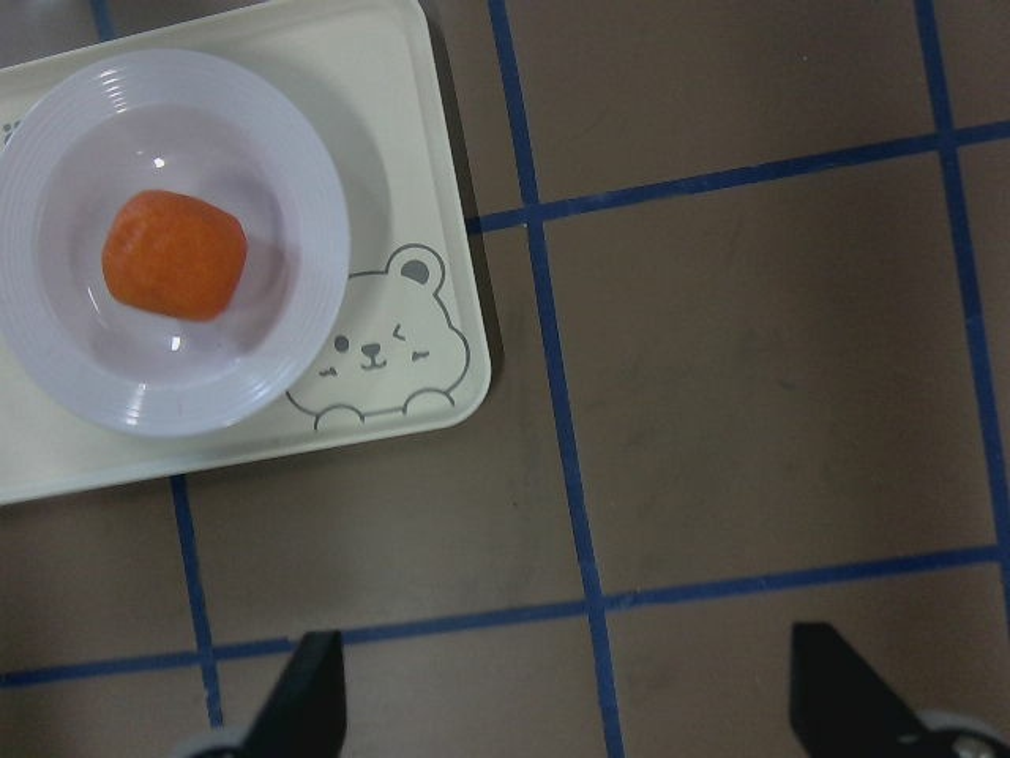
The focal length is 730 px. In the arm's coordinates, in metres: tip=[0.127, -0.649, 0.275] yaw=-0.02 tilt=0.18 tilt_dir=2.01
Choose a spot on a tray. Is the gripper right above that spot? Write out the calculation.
Tray: pixel (352, 62)
Spot straight below the gripper: (568, 496)
Offset right in the picture: about -0.122 m
Offset up in the picture: about 0.261 m
Picture right, in the arm's axes = (cos(yaw), sin(yaw)) = (cos(-0.02), sin(-0.02)) = (1.000, -0.020)
Picture up, in the arm's axes = (-sin(yaw), cos(yaw)) = (0.020, 1.000)
Move = offset right * picture right + offset up * picture up = -0.122 * (1.000, -0.020) + 0.261 * (0.020, 1.000) = (-0.117, 0.263) m
Goal = tip + move = (0.127, -0.649) + (-0.117, 0.263) = (0.010, -0.386) m
Length of the move = sqrt((-0.117)^2 + 0.263^2) = 0.288 m
Lined up (within 0.02 m)? 0.288 >= 0.02, so no
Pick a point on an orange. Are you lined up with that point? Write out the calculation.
Orange: pixel (174, 253)
Spot straight below the gripper: (568, 496)
Offset right in the picture: about -0.213 m
Offset up in the picture: about 0.142 m
Picture right, in the arm's axes = (cos(yaw), sin(yaw)) = (cos(-0.02), sin(-0.02)) = (1.000, -0.020)
Picture up, in the arm's axes = (-sin(yaw), cos(yaw)) = (0.020, 1.000)
Move = offset right * picture right + offset up * picture up = -0.213 * (1.000, -0.020) + 0.142 * (0.020, 1.000) = (-0.210, 0.146) m
Goal = tip + move = (0.127, -0.649) + (-0.210, 0.146) = (-0.083, -0.503) m
Length of the move = sqrt((-0.210)^2 + 0.146^2) = 0.256 m
Lined up (within 0.02 m)? 0.256 >= 0.02, so no
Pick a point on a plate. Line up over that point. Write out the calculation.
Plate: pixel (183, 122)
Spot straight below the gripper: (568, 496)
Offset right in the picture: about -0.225 m
Offset up in the picture: about 0.229 m
Picture right, in the arm's axes = (cos(yaw), sin(yaw)) = (cos(-0.02), sin(-0.02)) = (1.000, -0.020)
Picture up, in the arm's axes = (-sin(yaw), cos(yaw)) = (0.020, 1.000)
Move = offset right * picture right + offset up * picture up = -0.225 * (1.000, -0.020) + 0.229 * (0.020, 1.000) = (-0.220, 0.234) m
Goal = tip + move = (0.127, -0.649) + (-0.220, 0.234) = (-0.093, -0.415) m
Length of the move = sqrt((-0.220)^2 + 0.234^2) = 0.321 m
Lined up before moving (within 0.02 m)? 0.321 >= 0.02, so no
